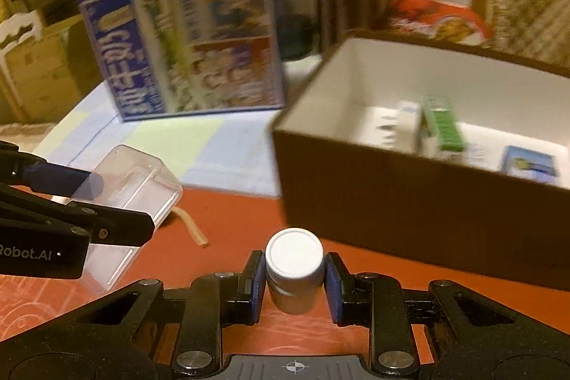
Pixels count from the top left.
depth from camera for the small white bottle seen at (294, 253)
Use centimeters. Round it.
12 centimeters
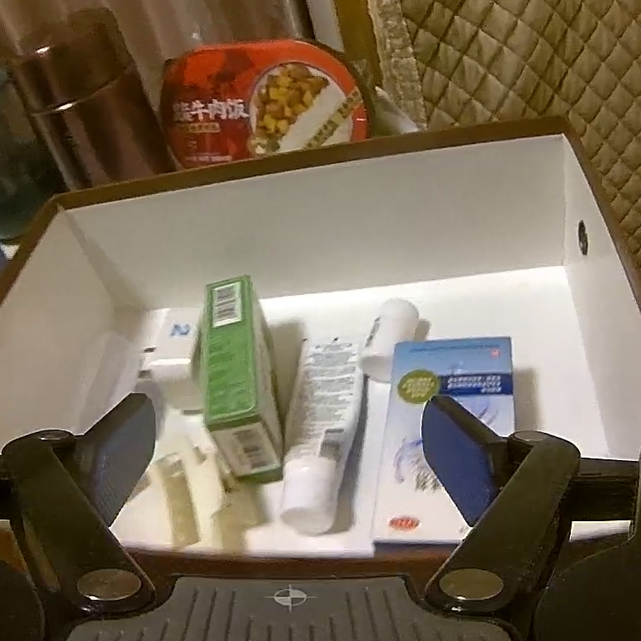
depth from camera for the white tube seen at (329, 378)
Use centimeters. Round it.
37 centimeters
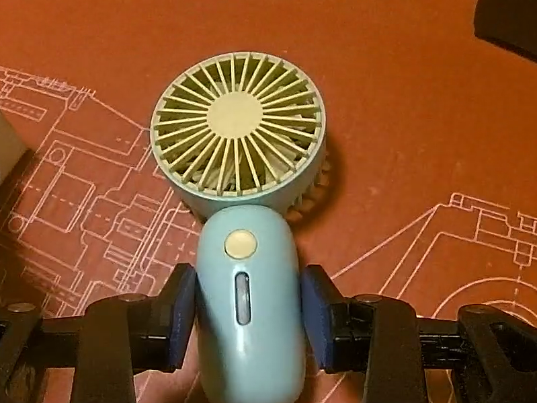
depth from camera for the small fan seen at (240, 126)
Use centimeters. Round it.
15 centimeters
